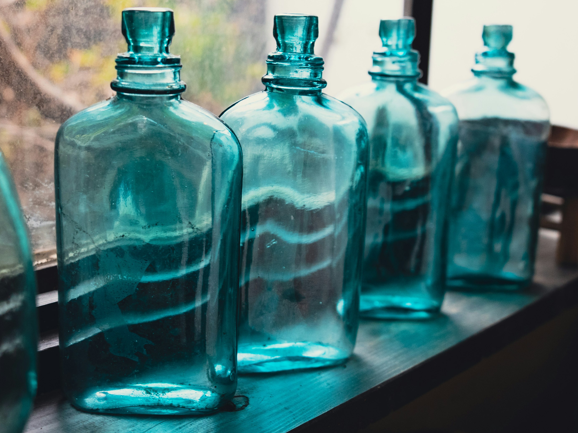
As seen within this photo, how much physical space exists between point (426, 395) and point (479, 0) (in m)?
0.63

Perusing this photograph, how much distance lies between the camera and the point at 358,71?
34.5 inches

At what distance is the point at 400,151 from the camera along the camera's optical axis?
2.07 ft

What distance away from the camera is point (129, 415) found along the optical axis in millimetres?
471

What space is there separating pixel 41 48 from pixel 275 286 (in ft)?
0.88

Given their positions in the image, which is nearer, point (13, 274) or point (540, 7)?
point (13, 274)

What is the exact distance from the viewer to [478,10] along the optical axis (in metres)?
1.08

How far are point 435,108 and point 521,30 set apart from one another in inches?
26.8

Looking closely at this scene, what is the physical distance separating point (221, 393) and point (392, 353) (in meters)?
0.19

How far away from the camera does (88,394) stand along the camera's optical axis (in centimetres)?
47

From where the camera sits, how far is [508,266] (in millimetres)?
781

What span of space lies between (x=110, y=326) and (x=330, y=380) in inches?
7.4

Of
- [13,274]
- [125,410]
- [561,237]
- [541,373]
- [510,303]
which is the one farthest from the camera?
[541,373]

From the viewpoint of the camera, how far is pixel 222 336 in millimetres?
468

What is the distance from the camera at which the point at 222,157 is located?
438mm

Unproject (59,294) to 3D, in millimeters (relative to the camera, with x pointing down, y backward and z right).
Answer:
(54, -467, -157)

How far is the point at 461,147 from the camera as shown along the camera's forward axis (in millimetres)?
744

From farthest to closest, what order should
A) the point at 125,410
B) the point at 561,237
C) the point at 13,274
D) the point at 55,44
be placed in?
the point at 561,237, the point at 55,44, the point at 125,410, the point at 13,274

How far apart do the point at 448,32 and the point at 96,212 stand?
0.73m

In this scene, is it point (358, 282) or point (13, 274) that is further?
point (358, 282)

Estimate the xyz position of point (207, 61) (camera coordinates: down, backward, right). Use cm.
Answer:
(-16, -69, -8)

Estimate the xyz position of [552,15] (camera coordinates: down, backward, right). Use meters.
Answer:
(-0.38, -1.27, 0.50)
